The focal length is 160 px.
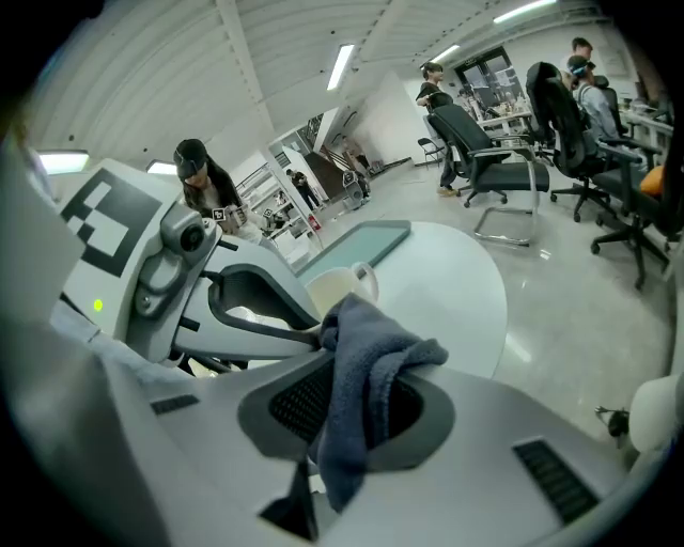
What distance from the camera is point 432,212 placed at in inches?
69.21

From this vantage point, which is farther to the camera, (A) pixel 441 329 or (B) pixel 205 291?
(A) pixel 441 329

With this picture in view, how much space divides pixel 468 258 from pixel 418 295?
9.2 cm

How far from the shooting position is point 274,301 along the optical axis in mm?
122

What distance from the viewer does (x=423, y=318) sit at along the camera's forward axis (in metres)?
0.176

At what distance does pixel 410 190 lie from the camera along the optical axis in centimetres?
270.8

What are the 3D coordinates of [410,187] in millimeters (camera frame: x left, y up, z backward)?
(-1253, 1658, -2845)

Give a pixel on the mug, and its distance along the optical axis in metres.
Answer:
[340,285], 0.172 metres

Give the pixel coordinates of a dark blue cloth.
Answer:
(363,368)

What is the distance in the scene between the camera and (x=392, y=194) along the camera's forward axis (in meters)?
3.028

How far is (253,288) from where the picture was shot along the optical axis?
0.391 ft

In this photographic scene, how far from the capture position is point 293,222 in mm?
3745

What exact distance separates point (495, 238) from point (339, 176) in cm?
484.8

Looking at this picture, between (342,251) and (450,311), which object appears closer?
(450,311)

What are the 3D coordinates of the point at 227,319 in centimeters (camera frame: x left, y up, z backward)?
(7.6, -3.1, -8.6)

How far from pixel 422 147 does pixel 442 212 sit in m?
3.186

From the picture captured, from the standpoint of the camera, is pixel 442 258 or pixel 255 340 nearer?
pixel 255 340

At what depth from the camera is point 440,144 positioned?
305.4 cm

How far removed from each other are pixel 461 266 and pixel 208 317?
0.884ft
